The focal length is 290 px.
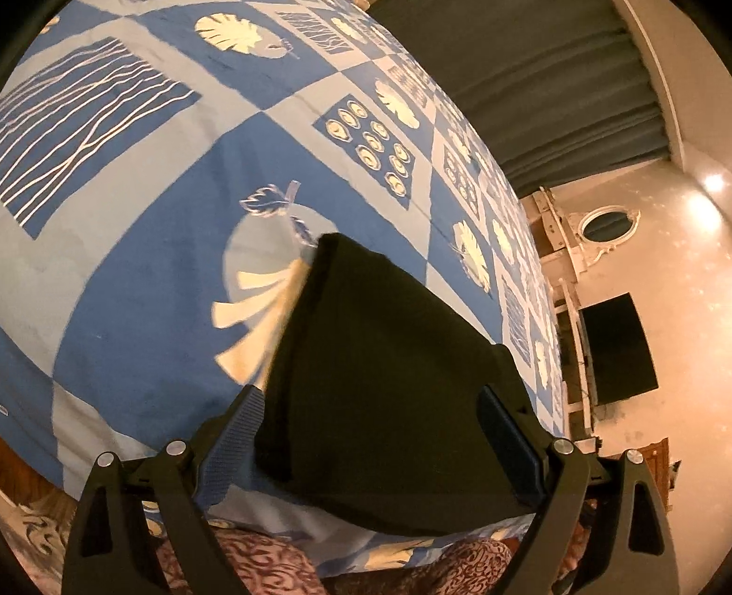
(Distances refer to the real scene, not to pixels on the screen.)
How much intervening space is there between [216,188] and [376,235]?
14.6 centimetres

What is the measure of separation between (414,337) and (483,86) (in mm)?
3001

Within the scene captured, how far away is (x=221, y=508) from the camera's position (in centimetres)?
9.7

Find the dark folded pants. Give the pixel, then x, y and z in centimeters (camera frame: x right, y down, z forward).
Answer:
(392, 371), at (1.8, 4.8, 18.3)

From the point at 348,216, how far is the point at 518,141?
3159mm

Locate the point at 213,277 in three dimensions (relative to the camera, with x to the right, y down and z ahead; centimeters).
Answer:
(-7.9, -1.1, 13.4)

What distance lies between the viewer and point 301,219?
0.632 feet

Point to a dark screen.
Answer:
(617, 347)

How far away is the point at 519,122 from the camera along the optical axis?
2.244 m

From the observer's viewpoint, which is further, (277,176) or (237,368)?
(277,176)

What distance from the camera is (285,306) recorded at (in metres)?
0.160

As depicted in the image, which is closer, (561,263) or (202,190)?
(202,190)

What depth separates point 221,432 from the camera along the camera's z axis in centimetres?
7.4

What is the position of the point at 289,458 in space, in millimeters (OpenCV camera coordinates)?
(-38, 78, 121)

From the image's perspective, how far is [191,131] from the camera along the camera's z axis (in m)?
0.143

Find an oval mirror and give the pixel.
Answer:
[608,225]

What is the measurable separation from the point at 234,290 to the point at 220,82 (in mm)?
194

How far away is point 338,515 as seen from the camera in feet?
0.417

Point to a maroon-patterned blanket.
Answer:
(257,568)

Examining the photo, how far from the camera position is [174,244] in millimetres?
122

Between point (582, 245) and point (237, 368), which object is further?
point (582, 245)

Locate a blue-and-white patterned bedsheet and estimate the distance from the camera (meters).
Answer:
(149,207), 0.115 meters
